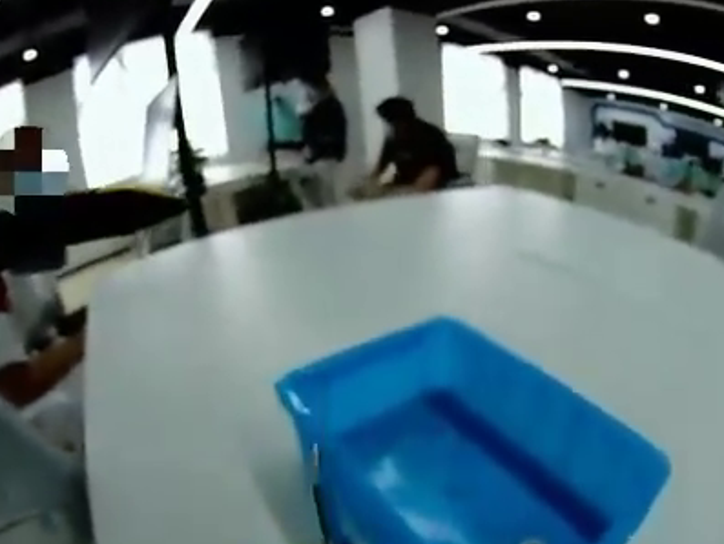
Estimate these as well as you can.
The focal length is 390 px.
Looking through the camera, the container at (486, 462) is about 18.8 centimetres away.
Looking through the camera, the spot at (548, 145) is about 440.4 centimetres away.
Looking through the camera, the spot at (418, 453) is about 19.8 centimetres away.
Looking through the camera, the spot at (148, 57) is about 309.6 centimetres away.
